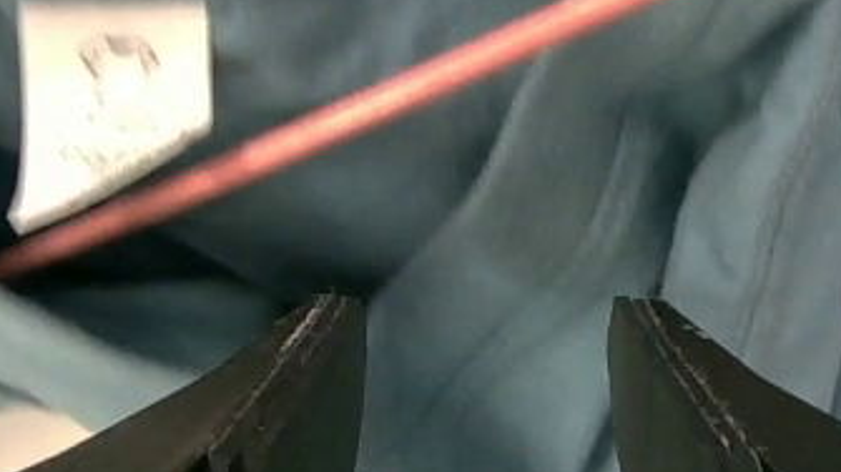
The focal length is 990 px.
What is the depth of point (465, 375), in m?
0.175
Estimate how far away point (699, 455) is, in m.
0.093
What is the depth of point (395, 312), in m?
0.170
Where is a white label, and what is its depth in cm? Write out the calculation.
Location: (116, 71)
Endpoints: (23, 116), (212, 116)
Size in the image = 212 - 23 = 189 px
Physical size ~ 2.5 cm
Distance = focal length * physical size / size in the image = 990 * 2.5 / 189 = 13.1 cm
